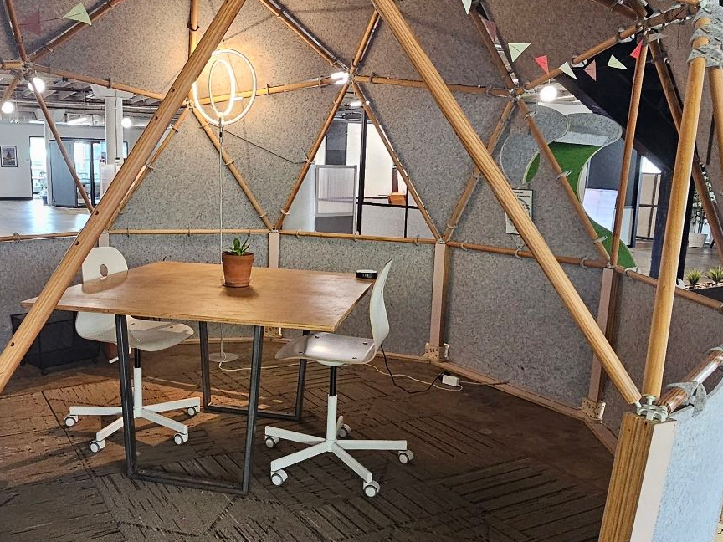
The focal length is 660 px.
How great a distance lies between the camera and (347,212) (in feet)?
45.0

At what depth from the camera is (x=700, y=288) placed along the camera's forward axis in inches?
251

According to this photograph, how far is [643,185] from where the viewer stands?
14.7 metres

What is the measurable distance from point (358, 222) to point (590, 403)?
351 cm

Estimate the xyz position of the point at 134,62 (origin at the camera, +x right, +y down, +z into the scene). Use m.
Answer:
(-2.07, -1.85, 5.69)

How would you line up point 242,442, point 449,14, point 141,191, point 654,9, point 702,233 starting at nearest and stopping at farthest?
point 654,9 < point 242,442 < point 449,14 < point 141,191 < point 702,233

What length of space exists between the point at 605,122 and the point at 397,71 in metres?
2.51

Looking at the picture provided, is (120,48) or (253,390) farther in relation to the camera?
(120,48)

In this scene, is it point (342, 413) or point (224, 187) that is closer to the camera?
point (342, 413)

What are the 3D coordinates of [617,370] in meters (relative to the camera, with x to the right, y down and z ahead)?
(0.66, 0.27, 1.86)

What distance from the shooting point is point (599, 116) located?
3.88m

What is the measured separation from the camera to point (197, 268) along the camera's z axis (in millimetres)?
4703

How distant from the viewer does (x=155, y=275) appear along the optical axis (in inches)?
173

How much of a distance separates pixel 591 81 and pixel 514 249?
1.89 m

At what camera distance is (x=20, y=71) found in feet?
16.9

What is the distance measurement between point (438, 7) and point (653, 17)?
220 centimetres

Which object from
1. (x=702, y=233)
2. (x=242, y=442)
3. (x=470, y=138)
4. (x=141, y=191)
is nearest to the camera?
(x=470, y=138)

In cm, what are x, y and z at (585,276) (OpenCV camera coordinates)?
(153, 5, 493)

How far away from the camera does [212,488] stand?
11.2 feet

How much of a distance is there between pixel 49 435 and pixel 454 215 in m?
3.67

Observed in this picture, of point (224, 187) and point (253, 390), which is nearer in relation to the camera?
point (253, 390)

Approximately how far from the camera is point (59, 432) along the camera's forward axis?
13.2 feet

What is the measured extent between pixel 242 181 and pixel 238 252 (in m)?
2.57
